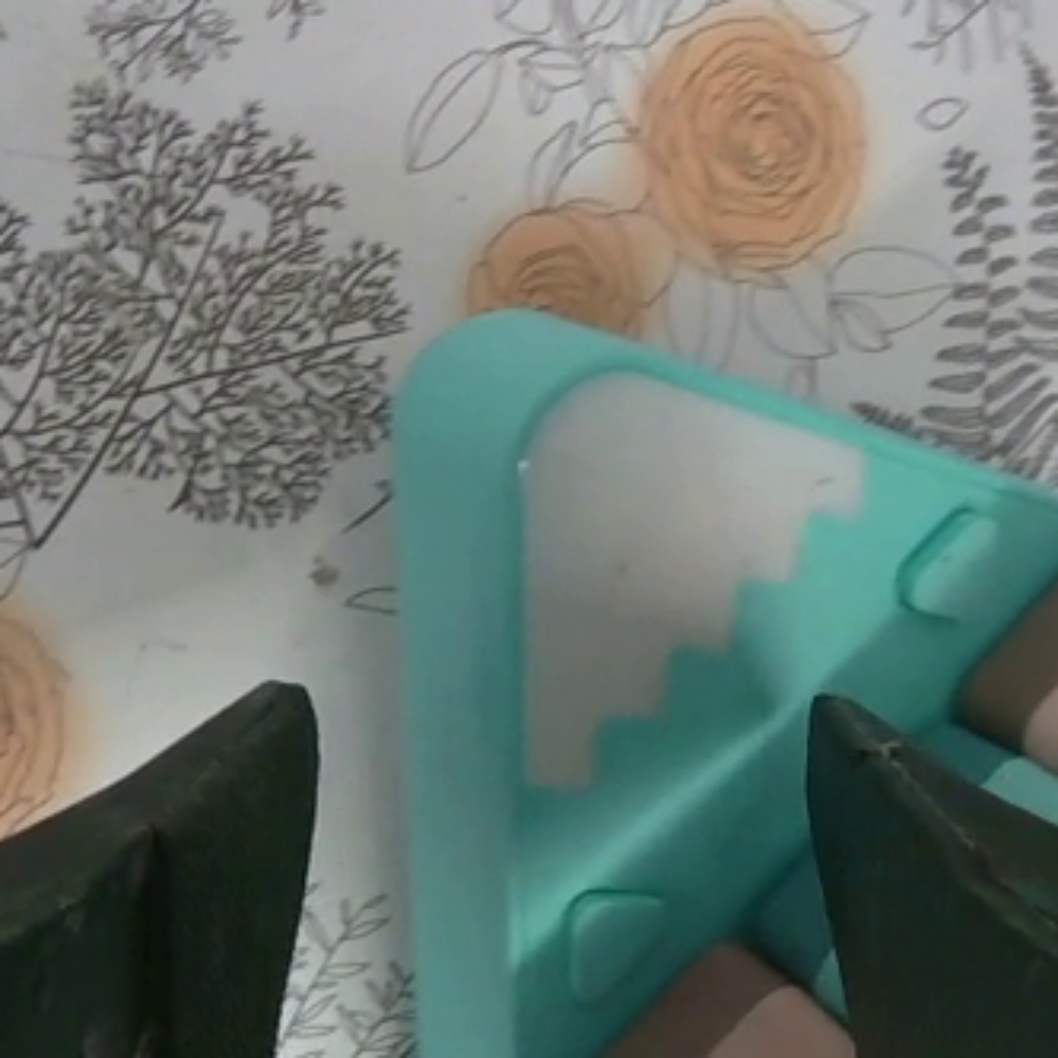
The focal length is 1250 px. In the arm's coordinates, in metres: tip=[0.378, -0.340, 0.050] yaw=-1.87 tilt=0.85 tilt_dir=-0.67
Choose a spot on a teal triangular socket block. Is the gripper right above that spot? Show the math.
Teal triangular socket block: pixel (640, 656)
Where the gripper would land: (557, 714)
Offset right in the picture ≈ 0.007 m
Offset up in the picture ≈ 0.008 m
Picture right, in the arm's axes = (cos(yaw), sin(yaw)) = (cos(-1.87), sin(-1.87)) = (-0.295, -0.956)
Picture up, in the arm's axes = (-sin(yaw), cos(yaw)) = (0.956, -0.295)
Move = offset right × picture right + offset up × picture up = 0.007 × (-0.295, -0.956) + 0.008 × (0.956, -0.295) = (0.006, -0.009) m
Target = tip + move = (0.378, -0.340) + (0.006, -0.009) = (0.384, -0.349) m
Length of the move = √(0.006² + (-0.009)²) = 0.011 m
Lined up (within 0.02 m)? 0.011 < 0.02, so yes
